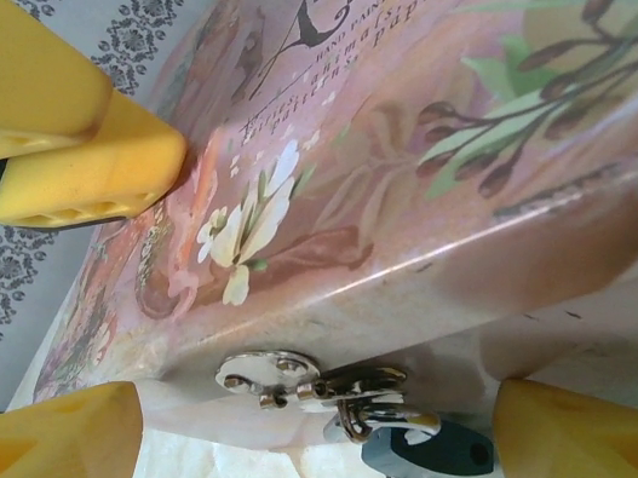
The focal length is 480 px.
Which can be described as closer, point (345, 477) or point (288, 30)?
point (288, 30)

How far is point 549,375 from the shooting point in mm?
86

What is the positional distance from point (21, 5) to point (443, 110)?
28.34 inches

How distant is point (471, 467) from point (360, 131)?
8.6 centimetres

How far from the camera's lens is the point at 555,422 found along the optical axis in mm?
74

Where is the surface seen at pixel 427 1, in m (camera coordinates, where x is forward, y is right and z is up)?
(0.073, 0.017, 0.037)

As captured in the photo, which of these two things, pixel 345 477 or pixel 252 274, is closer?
pixel 252 274

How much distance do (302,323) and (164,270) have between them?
0.057 metres

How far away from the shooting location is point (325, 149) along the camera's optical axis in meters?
0.078

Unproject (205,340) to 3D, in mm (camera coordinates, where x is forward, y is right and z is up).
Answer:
(82, -20, -17)

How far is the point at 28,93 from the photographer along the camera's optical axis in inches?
3.48

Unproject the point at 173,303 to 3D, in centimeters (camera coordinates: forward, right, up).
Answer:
(10.0, -3.1, -1.3)

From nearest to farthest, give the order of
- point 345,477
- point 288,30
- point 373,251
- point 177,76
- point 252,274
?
1. point 373,251
2. point 252,274
3. point 288,30
4. point 345,477
5. point 177,76

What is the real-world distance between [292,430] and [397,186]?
10.9 centimetres

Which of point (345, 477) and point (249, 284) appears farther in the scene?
point (345, 477)

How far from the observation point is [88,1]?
630 mm

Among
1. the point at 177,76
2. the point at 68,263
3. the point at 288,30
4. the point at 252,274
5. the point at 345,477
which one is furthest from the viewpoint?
the point at 68,263

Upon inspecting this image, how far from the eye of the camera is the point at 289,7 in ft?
0.415

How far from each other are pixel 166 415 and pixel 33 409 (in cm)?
5.1

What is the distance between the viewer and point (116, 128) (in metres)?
0.135

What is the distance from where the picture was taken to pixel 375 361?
86 millimetres

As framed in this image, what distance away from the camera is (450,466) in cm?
11.1

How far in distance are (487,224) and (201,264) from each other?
65mm
